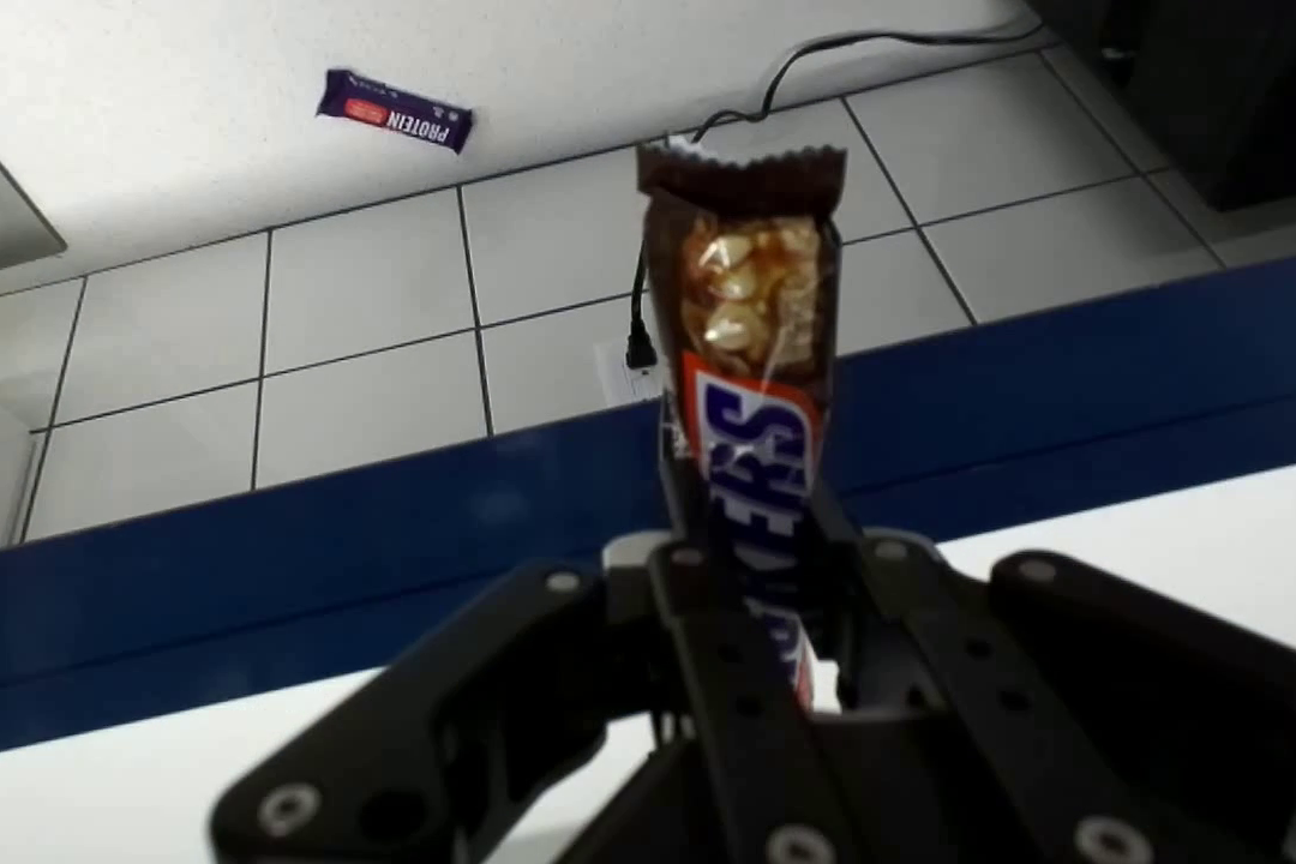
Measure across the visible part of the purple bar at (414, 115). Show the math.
Physical span ≈ 13.9 cm
Endpoints: (324, 90), (471, 131)
Span in pixels = √((471 − 324)² + (131 − 90)²) = 153 px
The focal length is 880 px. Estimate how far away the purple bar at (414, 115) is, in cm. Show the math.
Depth = focal length × physical span ÷ span in pixels = 880 × 13.9 ÷ 153 = 79.9 cm
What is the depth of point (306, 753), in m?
0.088
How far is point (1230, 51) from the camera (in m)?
0.550
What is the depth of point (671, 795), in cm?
8.1
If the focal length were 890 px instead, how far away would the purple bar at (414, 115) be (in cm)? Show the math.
Depth = focal length × physical span ÷ span in pixels = 890 × 13.9 ÷ 153 = 80.9 cm
